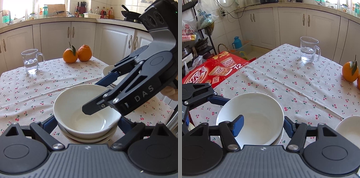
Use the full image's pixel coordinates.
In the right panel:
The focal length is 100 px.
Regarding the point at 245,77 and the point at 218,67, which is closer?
the point at 245,77

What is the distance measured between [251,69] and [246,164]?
1.251 ft

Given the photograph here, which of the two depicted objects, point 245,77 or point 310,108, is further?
point 245,77

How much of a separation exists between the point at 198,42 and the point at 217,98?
1382 millimetres

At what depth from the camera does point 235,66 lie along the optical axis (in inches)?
18.77

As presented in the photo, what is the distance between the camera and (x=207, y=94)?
0.517 ft

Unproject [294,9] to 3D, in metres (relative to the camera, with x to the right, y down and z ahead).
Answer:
(0.282, -0.889, 0.865)

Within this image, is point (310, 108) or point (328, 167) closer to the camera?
point (328, 167)

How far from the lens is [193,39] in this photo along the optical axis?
30.87 inches

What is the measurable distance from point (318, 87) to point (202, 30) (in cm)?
162.4

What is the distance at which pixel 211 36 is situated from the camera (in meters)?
1.263

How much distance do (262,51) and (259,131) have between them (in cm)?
165.8

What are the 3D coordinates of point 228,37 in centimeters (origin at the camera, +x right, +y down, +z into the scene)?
(-72.1, -90.9, 149.1)

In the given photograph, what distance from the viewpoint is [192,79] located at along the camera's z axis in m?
0.443

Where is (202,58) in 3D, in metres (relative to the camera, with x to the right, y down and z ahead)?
(-0.720, -0.341, 0.864)

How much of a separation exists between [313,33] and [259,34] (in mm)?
852

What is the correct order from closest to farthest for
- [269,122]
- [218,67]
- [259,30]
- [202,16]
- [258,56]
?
[269,122]
[218,67]
[202,16]
[259,30]
[258,56]

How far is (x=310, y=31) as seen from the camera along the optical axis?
94.7 cm

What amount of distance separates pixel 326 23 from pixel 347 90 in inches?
34.05

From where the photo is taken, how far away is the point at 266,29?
1.307 meters

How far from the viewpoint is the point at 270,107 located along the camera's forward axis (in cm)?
15.9

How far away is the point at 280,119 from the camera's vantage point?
13.5 cm

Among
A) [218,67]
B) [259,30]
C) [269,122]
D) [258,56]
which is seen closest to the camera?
[269,122]
